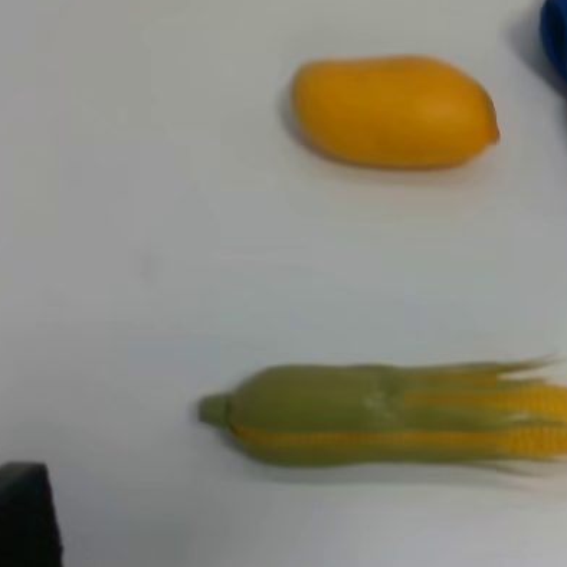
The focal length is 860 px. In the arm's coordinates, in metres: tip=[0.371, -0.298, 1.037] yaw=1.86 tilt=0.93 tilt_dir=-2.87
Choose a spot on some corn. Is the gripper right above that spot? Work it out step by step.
Corn: pixel (412, 415)
Spot straight below the gripper: below the picture
Offset right in the picture ≈ 0.008 m
Offset up in the picture ≈ 0.132 m
Picture right, in the arm's axes = (cos(yaw), sin(yaw)) = (cos(1.86), sin(1.86)) = (-0.285, 0.958)
Picture up, in the arm's axes = (-sin(yaw), cos(yaw)) = (-0.958, -0.285)
Move = offset right × picture right + offset up × picture up = 0.008 × (-0.285, 0.958) + 0.132 × (-0.958, -0.285) = (-0.129, -0.030) m
New position = tip + move = (0.371, -0.298) + (-0.129, -0.030) = (0.242, -0.328) m
Length of the move = √((-0.129)² + (-0.030)²) = 0.132 m
Lined up (within 0.02 m)? 0.132 ≥ 0.02, so no
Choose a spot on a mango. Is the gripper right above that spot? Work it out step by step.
Mango: pixel (393, 112)
Spot straight below the gripper: below the picture
Offset right in the picture ≈ -0.001 m
Offset up in the picture ≈ 0.301 m
Picture right, in the arm's axes = (cos(yaw), sin(yaw)) = (cos(1.86), sin(1.86)) = (-0.285, 0.958)
Picture up, in the arm's axes = (-sin(yaw), cos(yaw)) = (-0.958, -0.285)
Move = offset right × picture right + offset up × picture up = -0.001 × (-0.285, 0.958) + 0.301 × (-0.958, -0.285) = (-0.288, -0.087) m
New position = tip + move = (0.371, -0.298) + (-0.288, -0.087) = (0.083, -0.385) m
Length of the move = √((-0.288)² + (-0.087)²) = 0.301 m
Lined up (within 0.02 m)? 0.301 ≥ 0.02, so no
